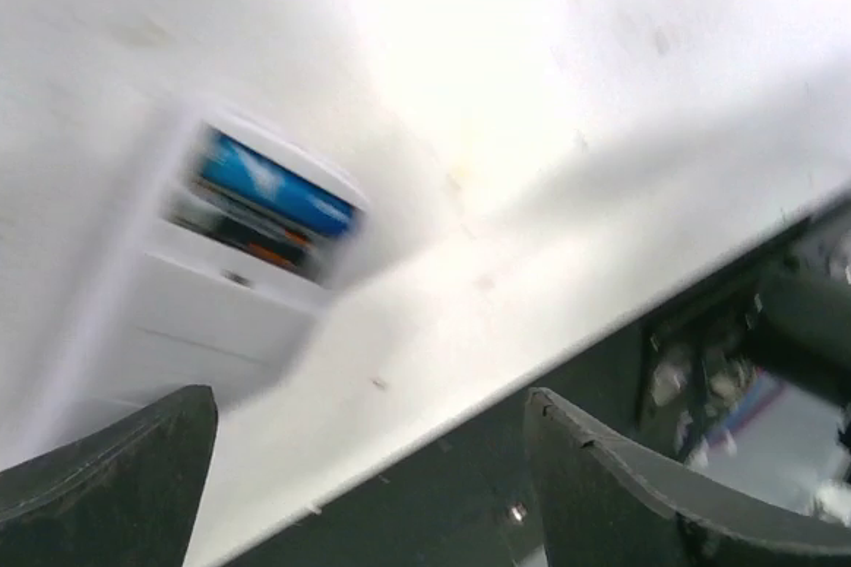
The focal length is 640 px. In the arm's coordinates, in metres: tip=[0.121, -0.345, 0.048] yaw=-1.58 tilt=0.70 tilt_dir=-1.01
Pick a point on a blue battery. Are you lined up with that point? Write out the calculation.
Blue battery: pixel (237, 170)
Where the gripper would land, going straight down: (315, 350)
Error right in the image: about -0.016 m
Error up in the image: about 0.051 m
Image right, in the arm's axes = (cos(yaw), sin(yaw)) = (cos(-1.58), sin(-1.58)) = (-0.009, -1.000)
Image up, in the arm's axes = (-sin(yaw), cos(yaw)) = (1.000, -0.009)
Move = error right * image right + error up * image up = -0.016 * (-0.009, -1.000) + 0.051 * (1.000, -0.009) = (0.051, 0.016) m
Target = tip + move = (0.121, -0.345) + (0.051, 0.016) = (0.172, -0.329) m
Length of the move = sqrt(0.051^2 + 0.016^2) = 0.053 m
Lined up (within 0.02 m)? 0.053 >= 0.02, so no
